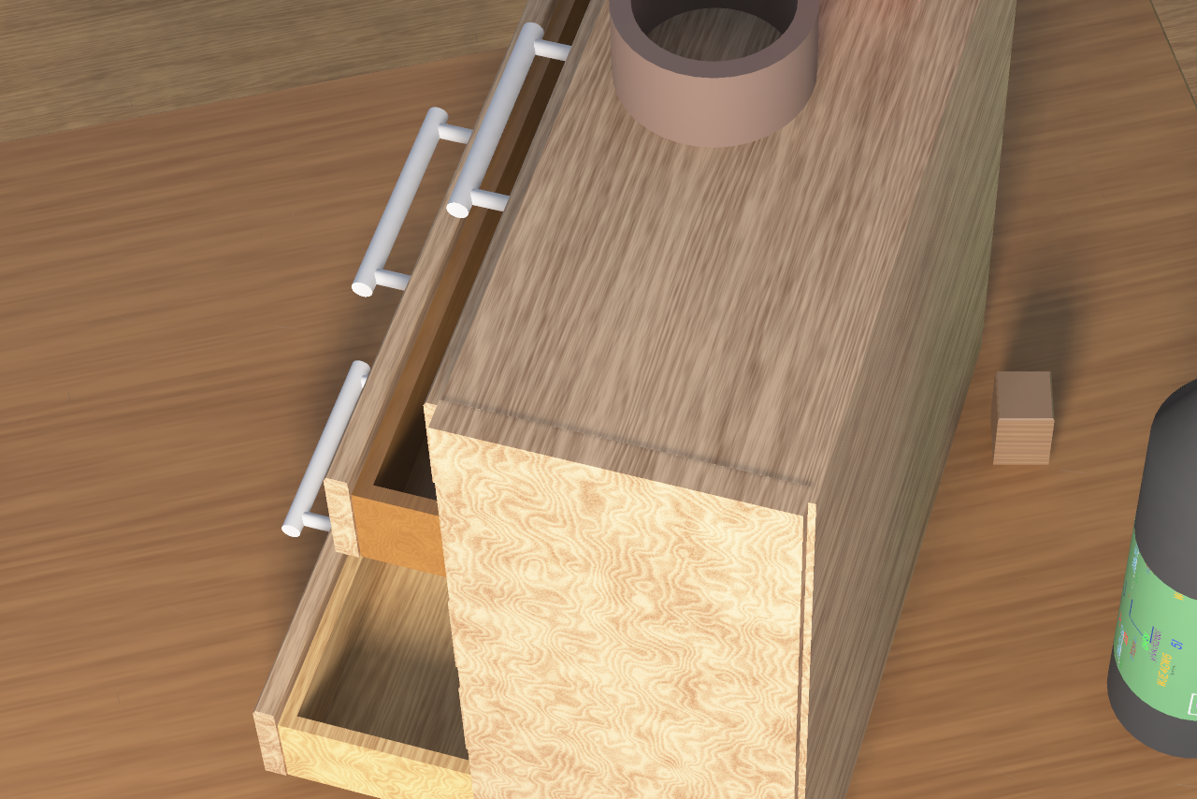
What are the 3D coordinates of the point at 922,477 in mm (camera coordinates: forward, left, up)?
(1842, -176, -42)

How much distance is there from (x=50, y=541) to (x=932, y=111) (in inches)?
25.13

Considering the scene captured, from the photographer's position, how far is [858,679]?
1.755 m

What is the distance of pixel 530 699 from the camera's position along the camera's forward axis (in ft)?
5.350

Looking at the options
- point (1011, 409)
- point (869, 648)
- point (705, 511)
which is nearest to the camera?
point (705, 511)

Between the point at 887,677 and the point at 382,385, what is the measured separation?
0.408 m

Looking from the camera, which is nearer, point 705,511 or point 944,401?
point 705,511

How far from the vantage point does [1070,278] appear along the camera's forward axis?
203.0cm

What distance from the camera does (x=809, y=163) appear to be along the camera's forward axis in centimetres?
154.6

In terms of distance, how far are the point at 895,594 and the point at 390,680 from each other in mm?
280

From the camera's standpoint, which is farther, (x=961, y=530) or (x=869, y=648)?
(x=961, y=530)

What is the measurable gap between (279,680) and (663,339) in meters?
0.399

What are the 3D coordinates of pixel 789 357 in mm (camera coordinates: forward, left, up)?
(1482, -83, 18)

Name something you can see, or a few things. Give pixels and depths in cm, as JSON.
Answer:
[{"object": "block", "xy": [1022, 417], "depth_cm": 191.5}]

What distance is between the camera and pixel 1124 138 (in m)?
2.091

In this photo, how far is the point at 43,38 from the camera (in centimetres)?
317.3

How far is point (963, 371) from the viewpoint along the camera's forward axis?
1933 millimetres

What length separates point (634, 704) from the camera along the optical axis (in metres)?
1.605
